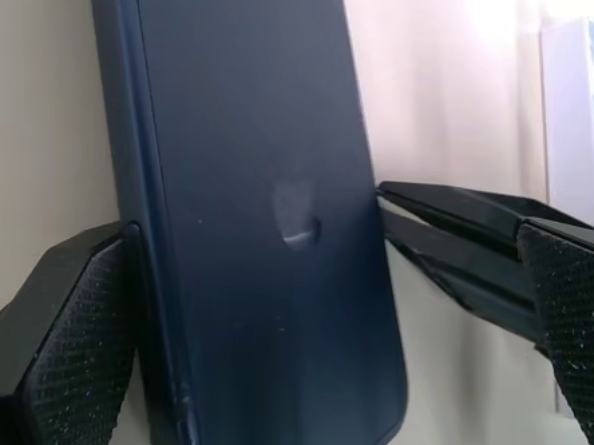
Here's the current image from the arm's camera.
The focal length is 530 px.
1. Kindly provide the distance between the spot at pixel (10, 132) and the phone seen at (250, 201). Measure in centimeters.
4.5 cm
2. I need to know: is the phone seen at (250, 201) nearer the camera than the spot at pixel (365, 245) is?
yep
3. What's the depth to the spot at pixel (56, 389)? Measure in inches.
2.5 in
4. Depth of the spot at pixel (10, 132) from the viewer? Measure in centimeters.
9.1 cm
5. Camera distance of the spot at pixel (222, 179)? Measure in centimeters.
9.6 cm
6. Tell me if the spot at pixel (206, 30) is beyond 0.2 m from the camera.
nope
